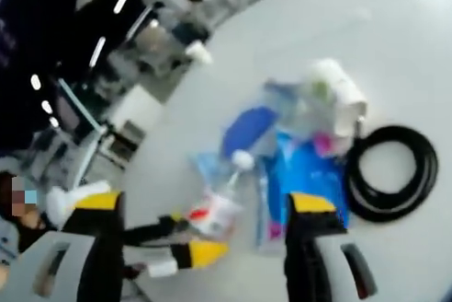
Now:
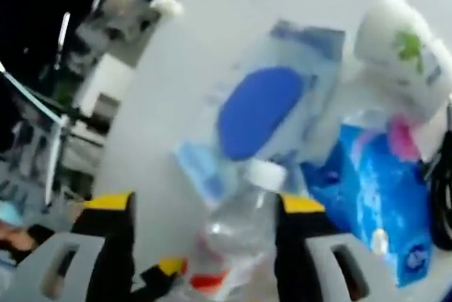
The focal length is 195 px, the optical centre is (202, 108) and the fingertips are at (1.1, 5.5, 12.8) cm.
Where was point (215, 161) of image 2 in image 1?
[218, 160]
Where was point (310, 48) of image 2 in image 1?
[282, 95]
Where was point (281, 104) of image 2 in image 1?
[258, 128]
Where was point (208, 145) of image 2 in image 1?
[215, 153]
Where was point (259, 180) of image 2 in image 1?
[236, 158]
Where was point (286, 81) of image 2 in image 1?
[264, 115]
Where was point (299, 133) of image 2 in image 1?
[266, 144]
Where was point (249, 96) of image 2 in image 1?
[243, 124]
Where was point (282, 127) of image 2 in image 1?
[258, 141]
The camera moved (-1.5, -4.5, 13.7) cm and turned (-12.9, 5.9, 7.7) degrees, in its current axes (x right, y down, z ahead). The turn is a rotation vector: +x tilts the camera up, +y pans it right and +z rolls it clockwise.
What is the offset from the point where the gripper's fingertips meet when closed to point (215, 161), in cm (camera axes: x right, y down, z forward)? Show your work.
In image 1: (218, 160)
Lens distortion: small
With the camera's turn undone = (218, 160) rotated by (12.9, -5.9, -7.7) degrees = (201, 114)
Disparity in y = 114 − 161 = -47 px
Pixels from centre = 114 − 108 = 6 px
Depth = (focal length × move down − pixels from centre × move ahead) ÷ disparity = (195 × (-4.5) − 6 × 13.7) ÷ (-47) = (-877.5 − 82.2) ÷ (-47) = -959.7 ÷ (-47) = 20.4 cm
Right of the camera ≈ 1.4 cm
Down from the camera ≈ 5.7 cm
From the fingertips = (right, down, depth) − fingertips = (1.4, 5.7, 20.4) − (1.1, 5.5, 12.8) = (0.3, 0.2, 7.6) cm
Would closing now pinch that exact spot? no
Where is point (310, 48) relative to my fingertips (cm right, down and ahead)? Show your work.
In image 1: (282, 95)
Lens distortion: too large to triangulate
Depth ≈ 16.8 cm
Right of the camera ≈ 10.8 cm
Down from the camera ≈ -6.1 cm
From the fingertips = (right, down, depth) − fingertips = (10.8, -6.1, 16.8) − (1.1, 5.5, 12.8) = (9.7, -11.6, 4.0) cm
Would closing now pinch that exact spot? no
